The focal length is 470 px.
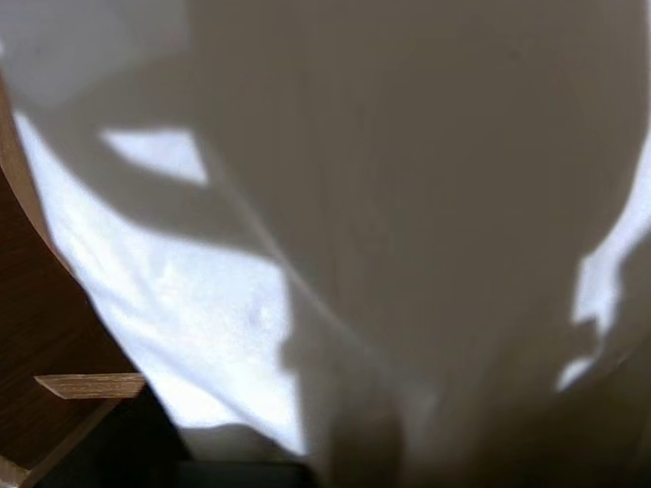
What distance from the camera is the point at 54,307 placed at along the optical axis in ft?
0.88

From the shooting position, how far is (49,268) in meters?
0.28

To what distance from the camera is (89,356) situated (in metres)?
0.25

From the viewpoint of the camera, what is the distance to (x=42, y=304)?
265 millimetres

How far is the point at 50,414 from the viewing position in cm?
22.7
